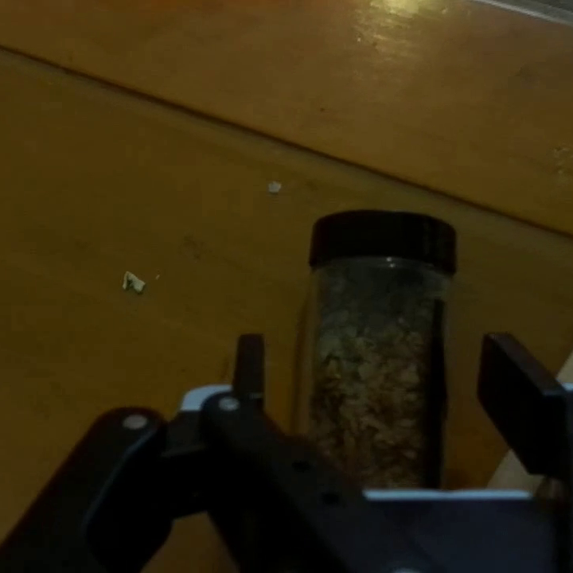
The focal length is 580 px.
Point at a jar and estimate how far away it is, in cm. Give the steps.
Location: (370, 416)
Opposite edges: (303, 344), (442, 353)
Size in the image = sqrt((442 - 303)^2 + (353 - 344)^2) = 139 px
Real size: about 4.0 cm
Depth = focal length * real size / size in the image = 580 * 4.0 / 139 = 16.7 cm
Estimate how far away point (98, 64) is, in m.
0.230
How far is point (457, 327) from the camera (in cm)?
19.3
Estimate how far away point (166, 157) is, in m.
0.218
